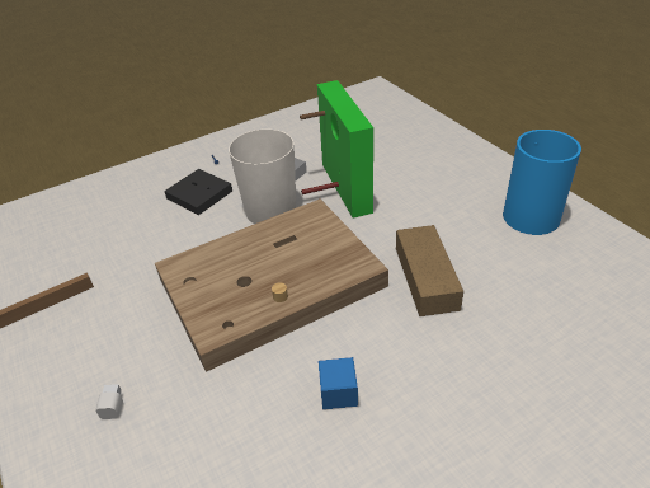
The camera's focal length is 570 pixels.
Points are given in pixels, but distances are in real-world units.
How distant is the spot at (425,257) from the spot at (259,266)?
18.4 cm.
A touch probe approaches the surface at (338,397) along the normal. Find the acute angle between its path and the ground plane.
0 deg.
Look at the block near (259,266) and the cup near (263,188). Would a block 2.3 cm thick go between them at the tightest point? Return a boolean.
False
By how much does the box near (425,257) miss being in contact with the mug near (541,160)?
10.3 cm.
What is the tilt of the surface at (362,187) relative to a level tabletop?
90 deg.
